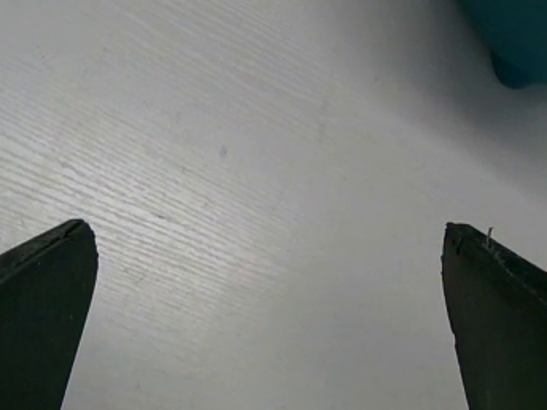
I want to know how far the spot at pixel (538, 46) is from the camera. I'd say 39.1 cm.
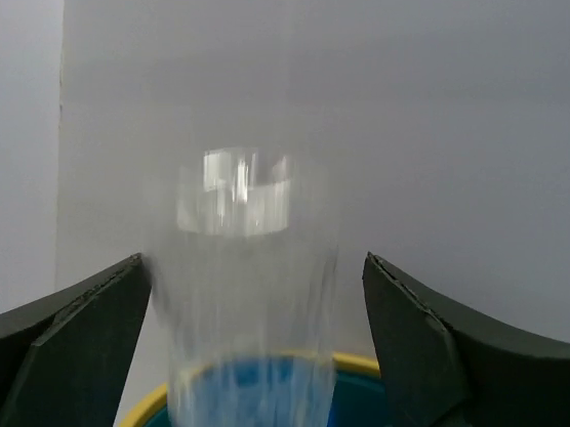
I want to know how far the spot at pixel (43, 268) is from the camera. I'd say 59.1 cm.
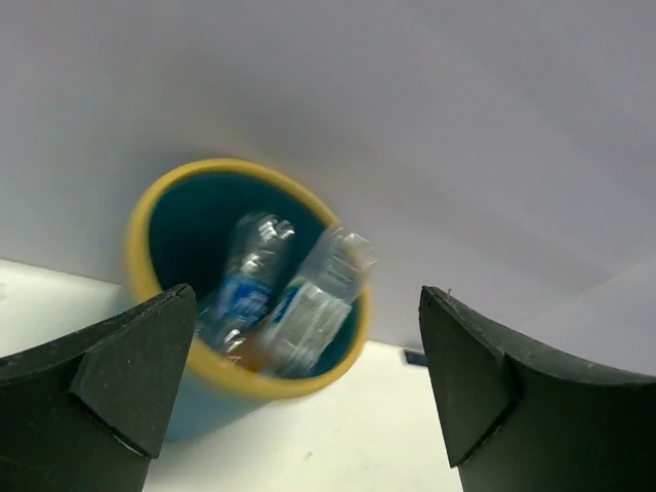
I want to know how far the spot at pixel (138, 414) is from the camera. I'd say 10.3 cm.
